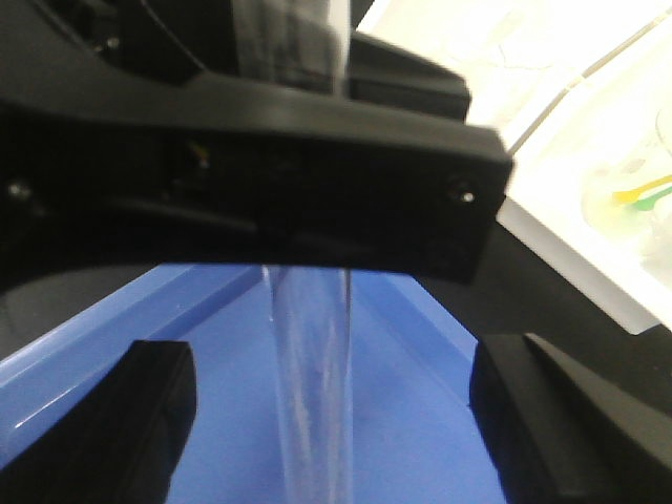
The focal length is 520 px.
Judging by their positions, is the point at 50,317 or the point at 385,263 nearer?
the point at 385,263

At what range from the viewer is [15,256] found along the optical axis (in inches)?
2.62

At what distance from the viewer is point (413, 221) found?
0.069 metres

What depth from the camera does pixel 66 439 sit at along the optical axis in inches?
3.12

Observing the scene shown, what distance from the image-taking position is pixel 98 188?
0.061 meters

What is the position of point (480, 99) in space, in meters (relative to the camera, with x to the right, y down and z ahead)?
(0.118, -0.111, 0.424)

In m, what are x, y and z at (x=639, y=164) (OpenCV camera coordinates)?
(0.232, -0.055, 0.402)

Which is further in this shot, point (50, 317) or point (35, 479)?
point (50, 317)

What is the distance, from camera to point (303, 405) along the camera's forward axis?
0.476 ft

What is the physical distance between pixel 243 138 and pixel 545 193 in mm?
373

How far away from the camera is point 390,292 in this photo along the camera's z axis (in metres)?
0.344

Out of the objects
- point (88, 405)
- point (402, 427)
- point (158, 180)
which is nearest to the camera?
point (158, 180)

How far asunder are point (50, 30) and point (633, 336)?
1.366 feet

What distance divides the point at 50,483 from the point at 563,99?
0.372m

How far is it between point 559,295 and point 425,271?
35.5cm

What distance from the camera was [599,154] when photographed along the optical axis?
430mm

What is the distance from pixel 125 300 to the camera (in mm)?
310

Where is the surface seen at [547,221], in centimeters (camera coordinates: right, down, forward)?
(14.5, -1.0, 35.7)

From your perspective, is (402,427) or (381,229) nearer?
(381,229)

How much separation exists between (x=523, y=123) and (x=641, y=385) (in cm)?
20.1

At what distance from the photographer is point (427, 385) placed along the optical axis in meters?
0.338

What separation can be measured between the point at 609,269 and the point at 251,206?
0.334 meters

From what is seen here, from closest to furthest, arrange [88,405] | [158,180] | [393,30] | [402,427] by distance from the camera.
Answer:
[158,180] < [88,405] < [402,427] < [393,30]
